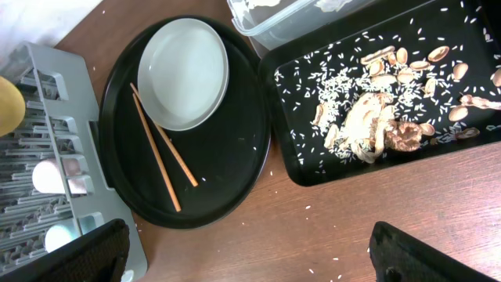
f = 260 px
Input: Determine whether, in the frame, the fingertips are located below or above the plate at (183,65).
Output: below
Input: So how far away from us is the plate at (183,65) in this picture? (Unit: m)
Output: 0.445
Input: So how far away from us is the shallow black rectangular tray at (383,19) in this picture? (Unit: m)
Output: 0.320
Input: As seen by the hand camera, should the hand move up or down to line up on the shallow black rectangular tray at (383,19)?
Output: up
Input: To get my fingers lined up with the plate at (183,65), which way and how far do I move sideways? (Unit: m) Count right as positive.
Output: -0.116
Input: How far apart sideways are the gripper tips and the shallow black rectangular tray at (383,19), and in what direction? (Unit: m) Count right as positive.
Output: +0.171
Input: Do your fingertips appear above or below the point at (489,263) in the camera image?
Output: above
